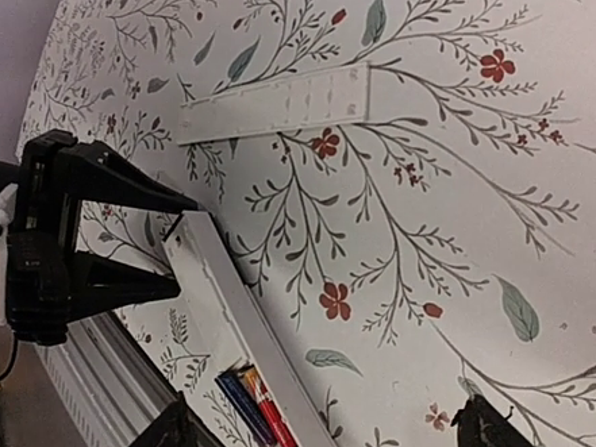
Q1. i need the depth for the point at 257,300
Reply in plain English.
A1. Relative to the camera, the point at 257,300 sits at a depth of 0.241 m.

Q2. What is the true 3D distance from the point at 493,242 to the point at 257,300? Reply in plain English.
A2. In the real scene, the point at 493,242 and the point at 257,300 are separated by 0.128 m, point to point.

Q3. At what distance from the camera does the point at 316,440 appear? Reply in plain English.
A3. From the lens, the point at 316,440 is about 0.197 m away.

Q4. Which is closer: the point at 493,242, the point at 84,284? Reply in plain English.
A4. Of the point at 493,242 and the point at 84,284, the shallower in depth is the point at 493,242.

Q5. Checking: how far is the point at 541,422 from my camera right now? Reply in plain English.
A5. Seen from the camera, the point at 541,422 lies at a depth of 0.142 m.

Q6. Can you tell me whether the point at 322,4 or the point at 91,133 is closer to the camera? Reply in plain English.
A6. Comparing how far the point at 322,4 and the point at 91,133 are from the camera, the nearer is the point at 322,4.

Q7. what's the real distance the point at 84,284 to the point at 316,440
Reply in plain English.
A7. In the real scene, the point at 84,284 and the point at 316,440 are separated by 0.157 m, point to point.

